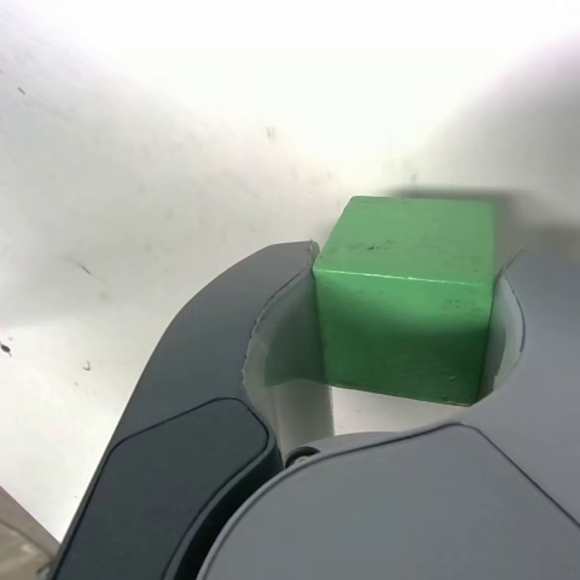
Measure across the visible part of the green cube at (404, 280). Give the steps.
Real span ≈ 5.3 cm
Opposite edges: (401, 396), (407, 198)
Span in the image = √((407 − 401)² + (396 − 198)²) = 198 px
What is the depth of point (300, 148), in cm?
16.7
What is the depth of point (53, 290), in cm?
24.8
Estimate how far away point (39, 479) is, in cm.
39.0
